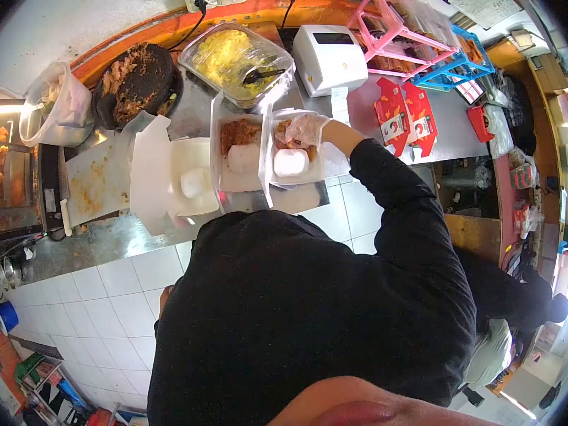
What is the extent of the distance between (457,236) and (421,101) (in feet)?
3.654

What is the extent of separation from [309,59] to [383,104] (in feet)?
0.997

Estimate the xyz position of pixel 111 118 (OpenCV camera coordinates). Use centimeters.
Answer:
(-49.7, -27.9, 44.0)

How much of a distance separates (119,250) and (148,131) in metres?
0.383

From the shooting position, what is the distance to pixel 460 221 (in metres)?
1.179

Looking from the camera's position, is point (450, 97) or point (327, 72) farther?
point (450, 97)

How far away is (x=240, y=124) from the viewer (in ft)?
1.652

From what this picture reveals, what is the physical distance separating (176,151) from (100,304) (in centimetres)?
179.3

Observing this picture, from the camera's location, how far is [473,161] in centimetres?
113.7

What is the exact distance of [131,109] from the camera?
457 millimetres

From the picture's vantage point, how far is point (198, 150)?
1.669 ft

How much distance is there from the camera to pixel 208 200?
1.806ft

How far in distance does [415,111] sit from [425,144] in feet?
0.424

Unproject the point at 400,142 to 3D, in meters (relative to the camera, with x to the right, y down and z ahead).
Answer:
(0.365, -0.224, 0.591)

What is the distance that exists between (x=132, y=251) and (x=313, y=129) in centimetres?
59.6

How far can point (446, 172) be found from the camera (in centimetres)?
135.9

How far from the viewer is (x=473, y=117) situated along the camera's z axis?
796 mm

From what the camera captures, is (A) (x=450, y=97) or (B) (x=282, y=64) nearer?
(B) (x=282, y=64)

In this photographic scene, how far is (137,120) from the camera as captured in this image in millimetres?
453

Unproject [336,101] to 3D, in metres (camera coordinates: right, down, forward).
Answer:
(0.171, -0.360, 0.626)
